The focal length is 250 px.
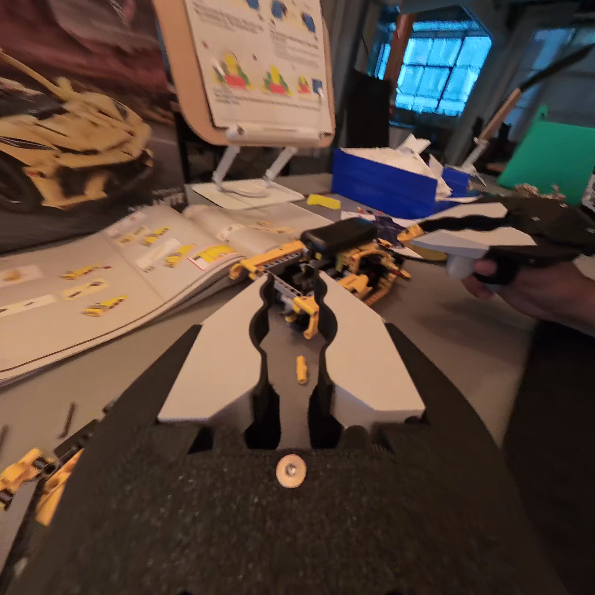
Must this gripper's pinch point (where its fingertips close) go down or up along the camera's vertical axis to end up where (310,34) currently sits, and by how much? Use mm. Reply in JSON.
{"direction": "up", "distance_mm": 484}

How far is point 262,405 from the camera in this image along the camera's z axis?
0.075m

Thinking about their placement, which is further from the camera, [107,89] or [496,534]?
[107,89]

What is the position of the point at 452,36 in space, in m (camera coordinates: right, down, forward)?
(2.934, -4.923, 4.712)

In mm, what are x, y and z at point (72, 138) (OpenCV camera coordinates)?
(-266, -188, 295)

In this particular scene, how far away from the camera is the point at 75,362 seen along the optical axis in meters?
0.198

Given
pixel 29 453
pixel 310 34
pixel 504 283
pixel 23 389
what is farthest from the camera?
pixel 310 34

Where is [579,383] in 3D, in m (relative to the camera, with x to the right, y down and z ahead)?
(0.258, 0.078, 0.228)

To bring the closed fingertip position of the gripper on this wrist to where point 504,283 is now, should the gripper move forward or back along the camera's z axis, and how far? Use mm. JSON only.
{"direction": "forward", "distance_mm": 93}

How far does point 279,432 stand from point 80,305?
225mm

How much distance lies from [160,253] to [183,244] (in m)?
0.027

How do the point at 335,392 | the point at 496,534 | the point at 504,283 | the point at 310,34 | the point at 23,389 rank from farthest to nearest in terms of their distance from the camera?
1. the point at 310,34
2. the point at 504,283
3. the point at 23,389
4. the point at 335,392
5. the point at 496,534

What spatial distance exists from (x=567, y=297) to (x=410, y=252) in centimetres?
22.0

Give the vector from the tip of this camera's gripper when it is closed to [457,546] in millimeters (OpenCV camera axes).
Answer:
(26, 55, -112)

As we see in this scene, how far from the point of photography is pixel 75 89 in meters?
0.282

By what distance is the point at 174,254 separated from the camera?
0.957 ft

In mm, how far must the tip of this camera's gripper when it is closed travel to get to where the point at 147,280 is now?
201

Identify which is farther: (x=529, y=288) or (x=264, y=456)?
(x=529, y=288)

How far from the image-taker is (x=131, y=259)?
0.294m

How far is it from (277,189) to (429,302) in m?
0.468

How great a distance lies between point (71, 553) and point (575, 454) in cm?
27.4

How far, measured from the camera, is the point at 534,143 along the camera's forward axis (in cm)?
107.5

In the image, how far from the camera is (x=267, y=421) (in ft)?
0.600

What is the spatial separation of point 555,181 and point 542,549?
1.477m

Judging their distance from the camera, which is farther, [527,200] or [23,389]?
[527,200]

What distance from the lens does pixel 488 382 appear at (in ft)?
0.785

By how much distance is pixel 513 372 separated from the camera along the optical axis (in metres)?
0.255
